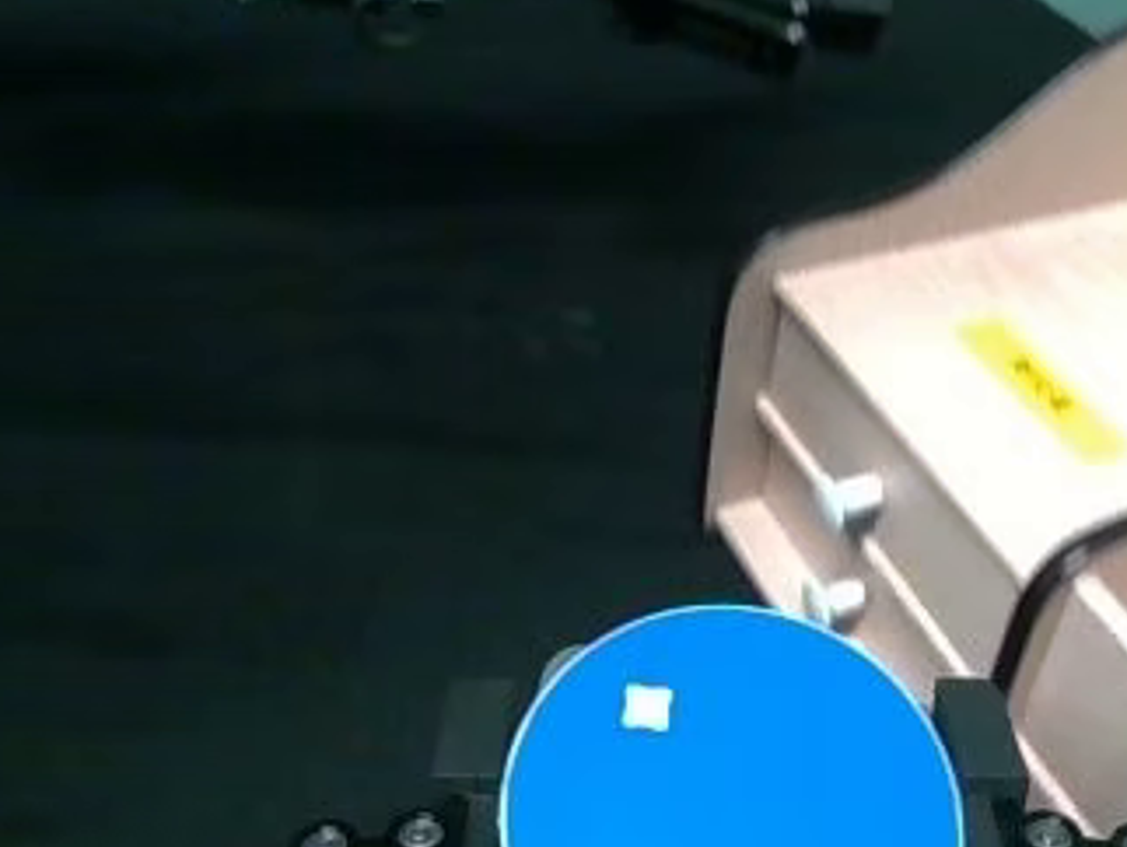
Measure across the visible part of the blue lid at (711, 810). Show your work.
Real size ≈ 4.6 cm
Edge pixels: (501, 814), (960, 807)
Size in the image = √((960 − 501)² + (814 − 807)²) = 459 px
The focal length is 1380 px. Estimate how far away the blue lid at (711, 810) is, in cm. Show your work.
Depth = focal length × real size / size in the image = 1380 × 4.6 / 459 = 13.8 cm
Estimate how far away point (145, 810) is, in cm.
30.0
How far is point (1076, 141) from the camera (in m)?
0.350
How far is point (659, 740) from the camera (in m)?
0.142
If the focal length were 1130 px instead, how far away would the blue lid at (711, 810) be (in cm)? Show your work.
Depth = focal length × real size / size in the image = 1130 × 4.6 / 459 = 11.3 cm
